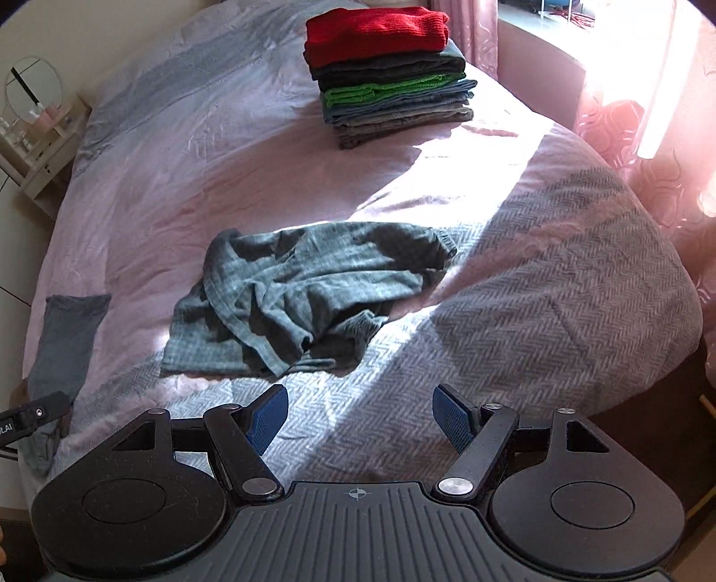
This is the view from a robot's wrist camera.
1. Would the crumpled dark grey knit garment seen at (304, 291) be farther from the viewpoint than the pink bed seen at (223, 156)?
no
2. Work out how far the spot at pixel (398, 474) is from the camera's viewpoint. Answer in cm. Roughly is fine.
32 cm
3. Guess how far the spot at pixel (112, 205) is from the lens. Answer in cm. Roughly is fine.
73 cm
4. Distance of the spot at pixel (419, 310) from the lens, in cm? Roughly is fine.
44 cm
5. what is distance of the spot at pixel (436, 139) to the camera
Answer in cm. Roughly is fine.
56 cm
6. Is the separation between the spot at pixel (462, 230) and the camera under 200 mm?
no
